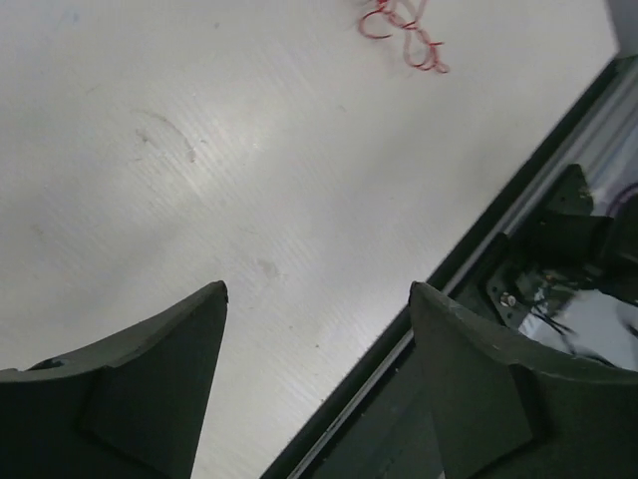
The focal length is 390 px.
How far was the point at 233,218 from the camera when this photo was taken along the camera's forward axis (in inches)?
10.28

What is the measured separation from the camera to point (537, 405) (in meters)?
0.063

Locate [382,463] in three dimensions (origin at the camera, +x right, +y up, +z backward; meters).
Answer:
(0.055, -0.196, -0.349)

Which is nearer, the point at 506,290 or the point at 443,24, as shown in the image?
the point at 443,24

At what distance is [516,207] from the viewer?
0.411 metres

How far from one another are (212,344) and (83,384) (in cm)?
7.0

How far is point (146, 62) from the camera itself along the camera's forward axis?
0.225 m

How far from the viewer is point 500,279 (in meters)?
0.395

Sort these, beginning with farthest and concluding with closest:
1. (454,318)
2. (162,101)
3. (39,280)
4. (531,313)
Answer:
1. (531,313)
2. (162,101)
3. (39,280)
4. (454,318)

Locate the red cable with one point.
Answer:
[404, 28]

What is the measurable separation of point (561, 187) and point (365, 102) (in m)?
0.268

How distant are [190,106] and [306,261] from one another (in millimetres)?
131

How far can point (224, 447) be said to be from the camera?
27.7 centimetres

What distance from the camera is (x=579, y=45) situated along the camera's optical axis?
43.1 cm

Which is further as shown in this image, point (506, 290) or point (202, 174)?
point (506, 290)

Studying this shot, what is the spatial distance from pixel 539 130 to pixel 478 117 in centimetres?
9.9

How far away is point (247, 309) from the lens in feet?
0.897

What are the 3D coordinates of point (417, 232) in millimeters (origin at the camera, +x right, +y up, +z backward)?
(84, 12, -343)
